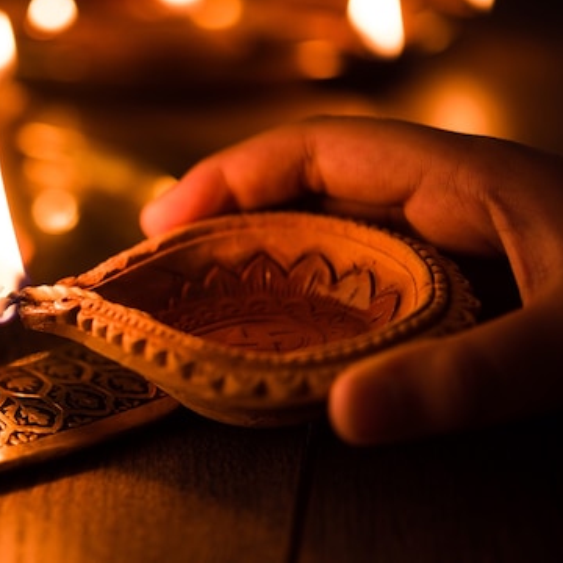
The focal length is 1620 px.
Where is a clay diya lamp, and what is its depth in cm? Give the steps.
Position in the image: (257, 310)
Endpoints: (25, 322), (469, 294)
Span in pixels = √((469 - 25)² + (322 - 294)²) = 445 px
True span ≈ 9.1 cm
Depth = focal length · true span / span in pixels = 1620 · 9.1 / 445 = 33.1 cm
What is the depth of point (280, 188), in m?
0.367
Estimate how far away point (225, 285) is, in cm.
34.6
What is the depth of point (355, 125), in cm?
35.5
